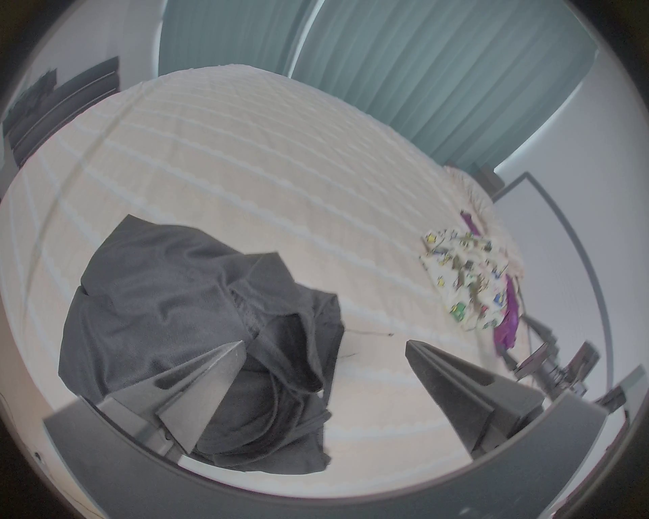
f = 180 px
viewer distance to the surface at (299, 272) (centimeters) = 22.0
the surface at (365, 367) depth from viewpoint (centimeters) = 19.7
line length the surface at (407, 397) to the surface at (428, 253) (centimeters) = 28.2
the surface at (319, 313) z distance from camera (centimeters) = 18.7
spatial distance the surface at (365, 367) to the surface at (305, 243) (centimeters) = 18.3
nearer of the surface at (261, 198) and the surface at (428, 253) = surface at (261, 198)
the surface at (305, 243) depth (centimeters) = 24.4
